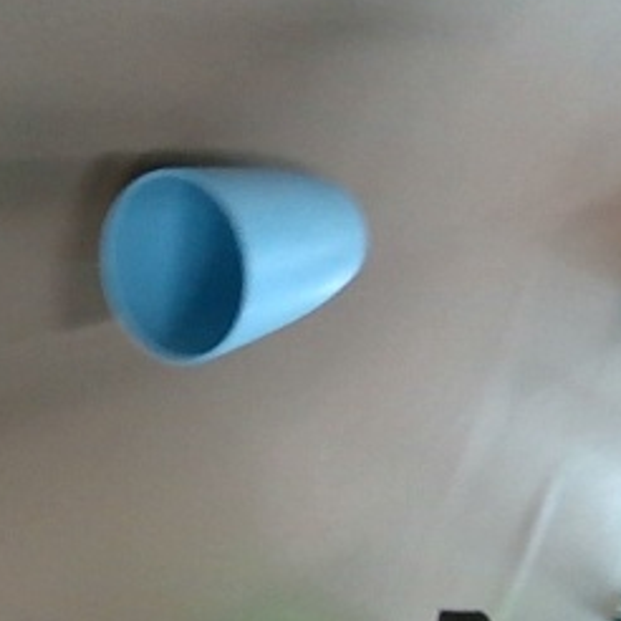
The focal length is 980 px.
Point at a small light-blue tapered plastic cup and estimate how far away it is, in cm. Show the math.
Location: (183, 268)
Edges: (234, 167), (234, 349)
Apparent size = 349 - 167 = 182 px
True size ≈ 7.2 cm
Distance = focal length × true size / apparent size = 980 × 7.2 / 182 = 38.8 cm
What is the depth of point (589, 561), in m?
1.227
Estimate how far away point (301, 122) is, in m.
0.465
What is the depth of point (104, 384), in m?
0.447
